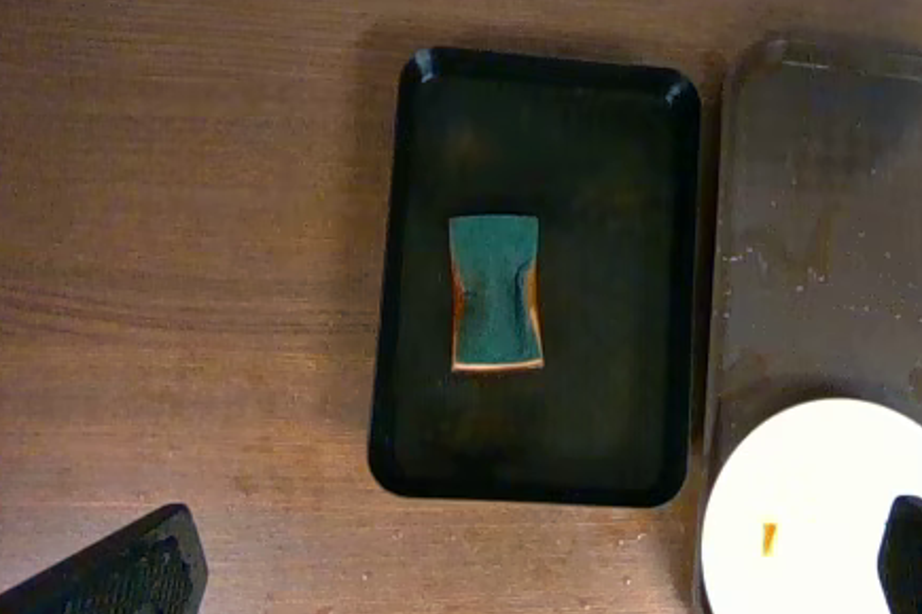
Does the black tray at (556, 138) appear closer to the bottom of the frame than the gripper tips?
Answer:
No.
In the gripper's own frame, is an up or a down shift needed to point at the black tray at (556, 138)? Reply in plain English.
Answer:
It's down in the gripper's frame.
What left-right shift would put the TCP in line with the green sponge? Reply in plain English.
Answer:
I'd say 3.3cm left.
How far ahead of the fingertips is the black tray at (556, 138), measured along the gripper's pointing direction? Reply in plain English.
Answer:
Still 39.1cm.
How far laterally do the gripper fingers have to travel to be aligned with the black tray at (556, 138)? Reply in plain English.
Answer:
Estimate: 0.5cm right.
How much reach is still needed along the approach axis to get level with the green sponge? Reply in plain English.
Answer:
Around 29.0cm forward.
